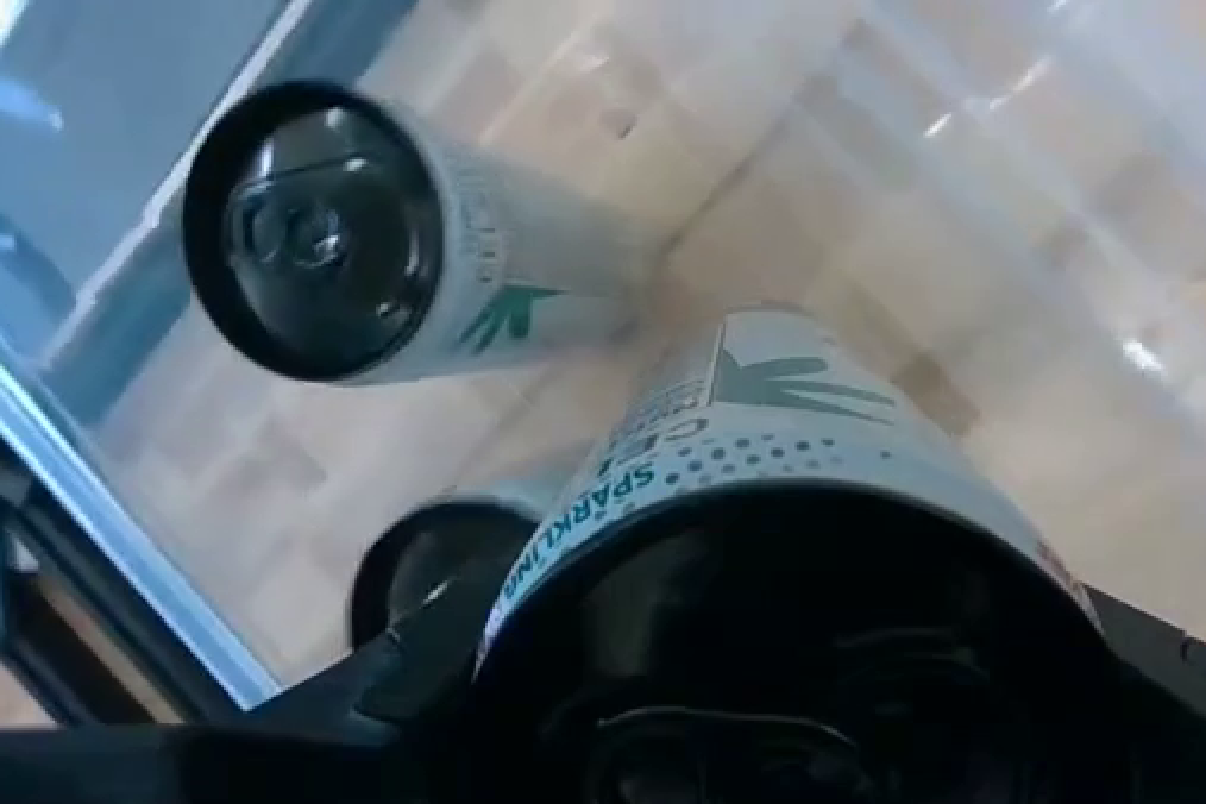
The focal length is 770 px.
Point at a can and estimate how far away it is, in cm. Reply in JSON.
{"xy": [403, 260], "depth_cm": 13.7}
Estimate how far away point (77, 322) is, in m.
0.335
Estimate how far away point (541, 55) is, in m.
0.288
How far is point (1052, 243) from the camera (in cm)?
26.1
